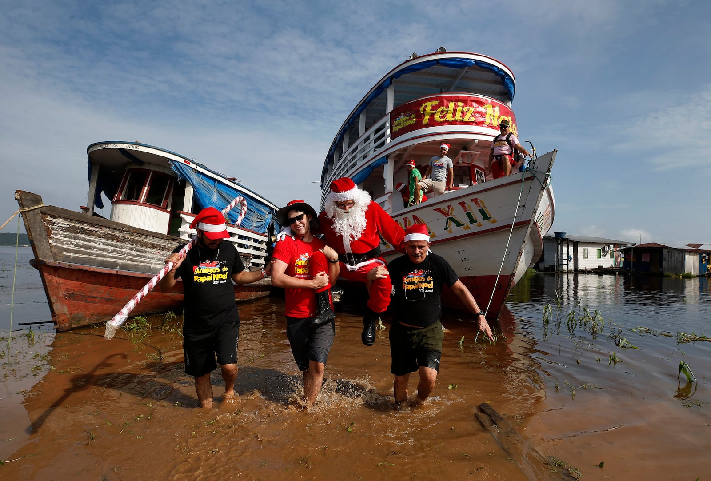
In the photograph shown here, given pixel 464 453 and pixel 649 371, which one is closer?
pixel 464 453

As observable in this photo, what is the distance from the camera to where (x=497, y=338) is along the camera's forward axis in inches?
249

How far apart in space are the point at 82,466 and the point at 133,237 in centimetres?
532

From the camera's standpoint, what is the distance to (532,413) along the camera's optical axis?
3273 millimetres

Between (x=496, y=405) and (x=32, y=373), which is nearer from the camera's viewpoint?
(x=496, y=405)

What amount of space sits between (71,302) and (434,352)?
6.40 m

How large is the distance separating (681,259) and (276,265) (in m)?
35.1

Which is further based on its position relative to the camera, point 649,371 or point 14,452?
point 649,371

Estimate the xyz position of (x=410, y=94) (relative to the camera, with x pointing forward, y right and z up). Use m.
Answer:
(11.88, 1.88, 5.01)

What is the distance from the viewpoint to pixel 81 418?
3068 millimetres

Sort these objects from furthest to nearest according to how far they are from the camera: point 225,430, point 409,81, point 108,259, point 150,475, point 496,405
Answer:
1. point 409,81
2. point 108,259
3. point 496,405
4. point 225,430
5. point 150,475

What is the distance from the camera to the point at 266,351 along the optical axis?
5.37m

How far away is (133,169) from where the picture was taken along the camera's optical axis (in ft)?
27.8

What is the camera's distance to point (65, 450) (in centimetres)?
255

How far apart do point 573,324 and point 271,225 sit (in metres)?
8.74

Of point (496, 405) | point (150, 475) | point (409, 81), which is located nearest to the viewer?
point (150, 475)

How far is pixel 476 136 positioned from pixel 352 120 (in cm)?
537

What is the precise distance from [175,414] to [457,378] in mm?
3084

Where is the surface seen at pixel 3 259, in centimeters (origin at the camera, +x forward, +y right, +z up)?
(3638, -3701, -198)

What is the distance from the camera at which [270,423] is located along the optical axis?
3.02 m

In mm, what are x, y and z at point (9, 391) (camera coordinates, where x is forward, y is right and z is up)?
(3600, -3597, -1569)

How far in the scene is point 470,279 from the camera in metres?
7.63

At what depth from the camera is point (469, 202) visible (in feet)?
23.7
